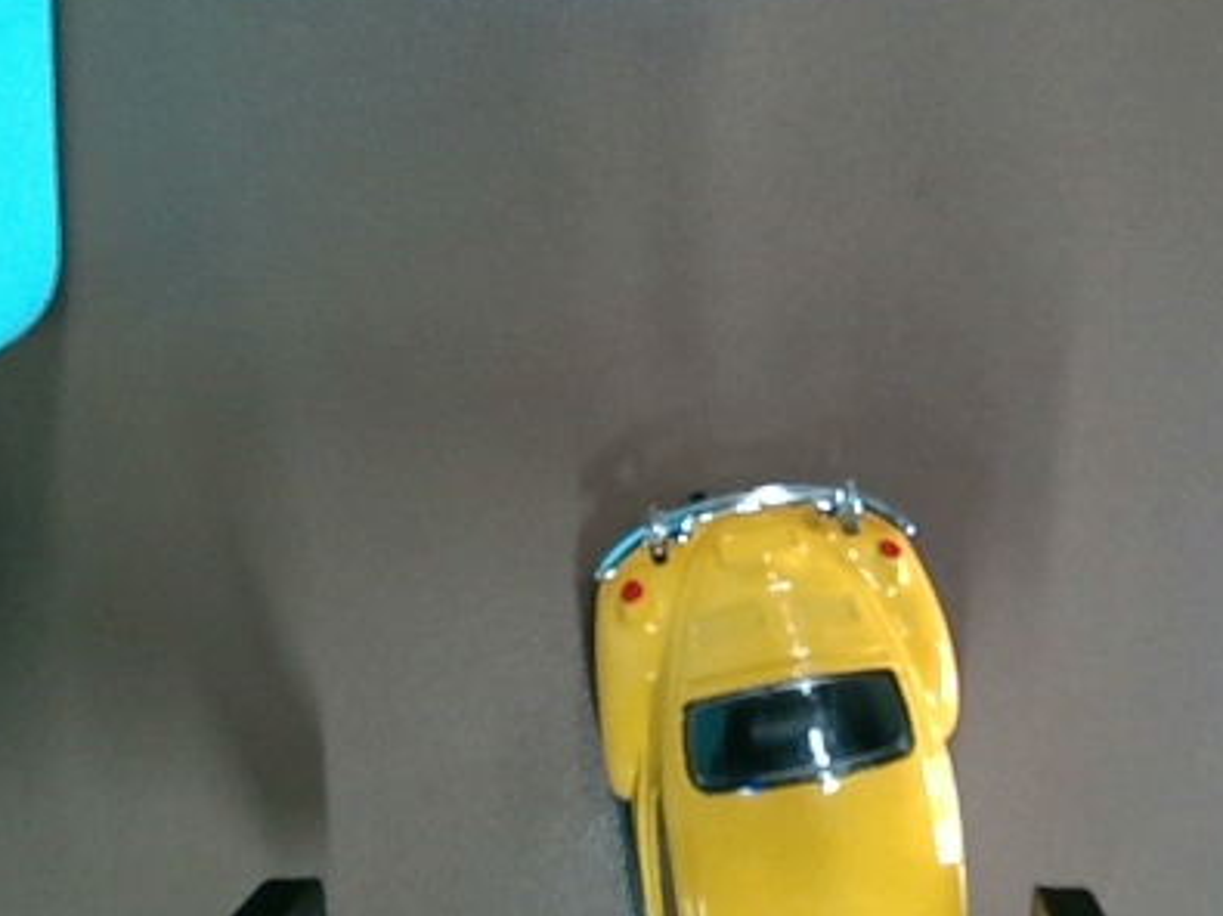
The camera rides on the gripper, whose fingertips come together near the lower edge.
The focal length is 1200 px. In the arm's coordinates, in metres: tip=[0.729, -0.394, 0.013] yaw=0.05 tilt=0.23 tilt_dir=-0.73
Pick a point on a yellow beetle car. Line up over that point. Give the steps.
Yellow beetle car: pixel (778, 691)
Where the gripper would land: (690, 914)
Error right in the image ~ 0.010 m
Error up in the image ~ 0.040 m
Image right, in the arm's axes = (cos(yaw), sin(yaw)) = (cos(0.05), sin(0.05)) = (0.999, 0.050)
Image up, in the arm's axes = (-sin(yaw), cos(yaw)) = (-0.050, 0.999)
Move = error right * image right + error up * image up = 0.010 * (0.999, 0.050) + 0.040 * (-0.050, 0.999) = (0.008, 0.040) m
New position = tip + move = (0.729, -0.394) + (0.008, 0.040) = (0.737, -0.354) m
Distance to move = sqrt(0.008**2 + 0.040**2) = 0.041 m
Lined up to begin with (within 0.02 m)? 0.041 >= 0.02, so no
